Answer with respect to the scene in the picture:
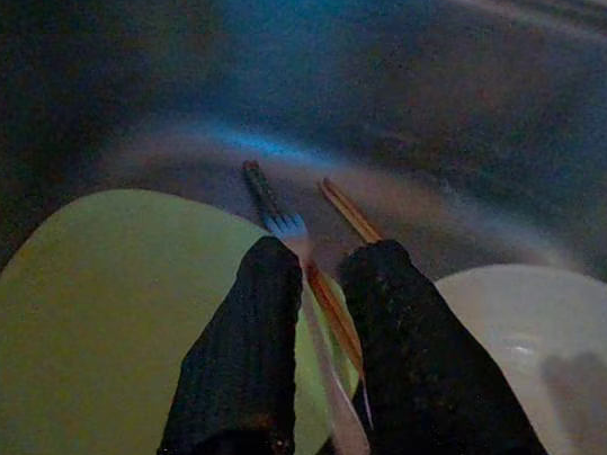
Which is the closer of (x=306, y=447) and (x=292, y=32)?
(x=306, y=447)

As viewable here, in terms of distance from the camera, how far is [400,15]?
30.1 centimetres

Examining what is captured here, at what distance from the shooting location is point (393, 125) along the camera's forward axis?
0.35m

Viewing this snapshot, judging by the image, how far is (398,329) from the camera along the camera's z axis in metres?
0.07

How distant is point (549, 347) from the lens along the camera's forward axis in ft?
0.84

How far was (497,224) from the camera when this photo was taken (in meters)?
0.36

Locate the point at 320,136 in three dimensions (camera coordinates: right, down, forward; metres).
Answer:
(0.014, -0.075, 0.373)

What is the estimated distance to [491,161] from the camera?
35.0 cm

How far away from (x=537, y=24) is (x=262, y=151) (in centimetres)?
21.8

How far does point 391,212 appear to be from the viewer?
373mm

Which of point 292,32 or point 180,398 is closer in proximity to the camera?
point 180,398

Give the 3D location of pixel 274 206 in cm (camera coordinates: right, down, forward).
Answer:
(-2.4, -1.7, 36.6)

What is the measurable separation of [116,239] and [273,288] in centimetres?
25.6

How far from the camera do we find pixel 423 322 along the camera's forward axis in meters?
0.07

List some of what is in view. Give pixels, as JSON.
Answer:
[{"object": "green plate", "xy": [82, 335]}]

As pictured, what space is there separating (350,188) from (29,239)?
0.787 feet

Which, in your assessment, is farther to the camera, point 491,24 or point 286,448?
point 491,24

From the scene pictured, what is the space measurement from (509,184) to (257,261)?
1.047 feet
